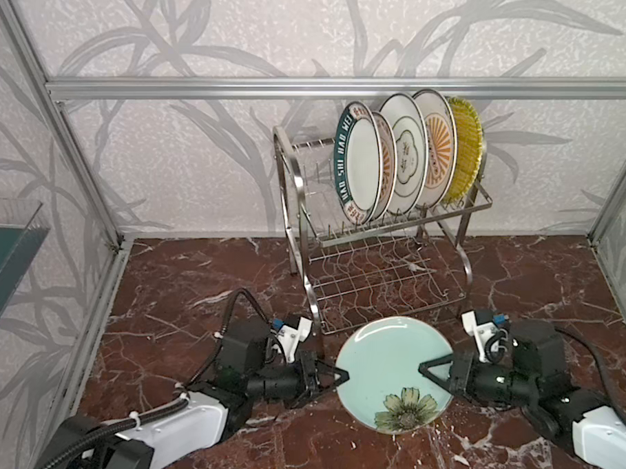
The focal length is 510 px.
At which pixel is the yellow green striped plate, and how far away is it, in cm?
(467, 130), 85.0 cm
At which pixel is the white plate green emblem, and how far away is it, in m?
(406, 117), 0.842 m
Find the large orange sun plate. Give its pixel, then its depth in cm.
(437, 119), 84.5 cm
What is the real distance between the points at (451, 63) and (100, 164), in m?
0.769
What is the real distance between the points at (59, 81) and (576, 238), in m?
1.194
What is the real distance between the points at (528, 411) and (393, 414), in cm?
21.6
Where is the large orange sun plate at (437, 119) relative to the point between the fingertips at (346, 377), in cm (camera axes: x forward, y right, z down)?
0.1, 15.2, -42.9
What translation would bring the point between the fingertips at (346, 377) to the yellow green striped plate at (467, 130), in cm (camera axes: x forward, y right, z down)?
0.6, 20.2, -41.2
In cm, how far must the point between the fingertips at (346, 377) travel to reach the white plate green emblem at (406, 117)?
44.3
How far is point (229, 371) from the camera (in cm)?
71.3
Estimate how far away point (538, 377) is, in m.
0.664
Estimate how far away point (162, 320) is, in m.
1.080
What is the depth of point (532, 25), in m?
0.907
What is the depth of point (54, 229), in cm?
104.3
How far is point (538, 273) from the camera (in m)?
1.180
